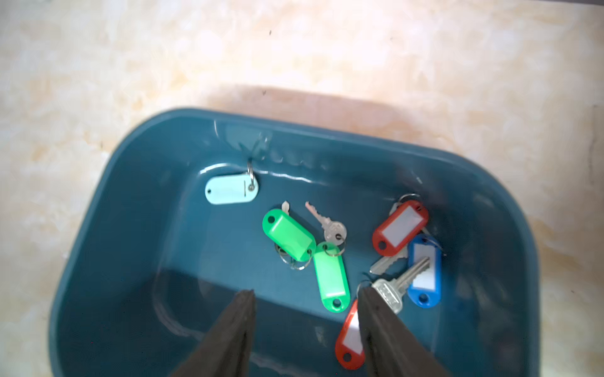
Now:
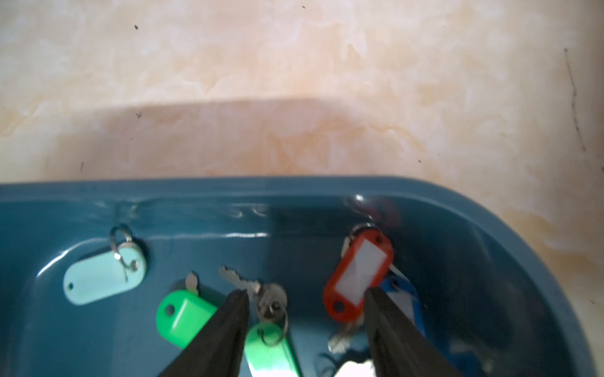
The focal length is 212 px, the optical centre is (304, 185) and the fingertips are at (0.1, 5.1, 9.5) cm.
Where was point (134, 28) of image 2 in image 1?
[268, 33]
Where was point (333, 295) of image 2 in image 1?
[380, 237]
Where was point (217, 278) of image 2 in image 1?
[302, 209]
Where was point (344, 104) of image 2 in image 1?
[410, 113]
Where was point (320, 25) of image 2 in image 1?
[401, 53]
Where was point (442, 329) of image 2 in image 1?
[454, 272]
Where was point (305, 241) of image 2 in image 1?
[366, 199]
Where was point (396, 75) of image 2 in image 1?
[452, 100]
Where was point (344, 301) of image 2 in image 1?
[386, 242]
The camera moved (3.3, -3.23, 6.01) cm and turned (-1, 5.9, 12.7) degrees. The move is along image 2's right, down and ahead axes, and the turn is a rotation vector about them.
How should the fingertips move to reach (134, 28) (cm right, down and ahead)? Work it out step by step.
In image 1: (268, 33)
Lens distortion: small
Corrected for the turn = (268, 33) rotated by (1, -5.9, -12.7) degrees = (210, 37)
Shift in x = 210 - 134 = 76 px
Pixels from centre = 210 - 304 = -94 px
Depth = (focal length · move right - pixels from centre · move ahead) / shift = (212 · 3.3 - (-94) · 6.01) / 76 = (699.6 - (-564.94)) / 76 = 1264.54 / 76 = 16.6 cm
Right of the camera ≈ -13.4 cm
Down from the camera ≈ -11.5 cm
Offset = (right, down, depth) - fingertips = (-13.4, -11.5, 16.6) - (0.1, 5.1, 9.5) = (-13.5, -16.6, 7.1) cm
Is that point where the fingertips would close? no
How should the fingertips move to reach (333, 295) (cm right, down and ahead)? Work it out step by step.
In image 1: (380, 237)
Lens distortion: small
Corrected for the turn = (380, 237) rotated by (1, -5.9, -12.7) degrees = (365, 217)
Shift in y = 217 - 295 = -78 px
Pixels from centre = 217 - 185 = 32 px
Depth = (focal length · move down - pixels from centre · move ahead) / shift = (212 · (-3.23) - 32 · 6.01) / (-78) = (-684.76 - 192.32) / (-78) = -877.08 / (-78) = 11.2 cm
Right of the camera ≈ 1.6 cm
Down from the camera ≈ 5.4 cm
Offset = (right, down, depth) - fingertips = (1.6, 5.4, 11.2) - (0.1, 5.1, 9.5) = (1.5, 0.3, 1.7) cm
Is that point where the fingertips would close? maybe
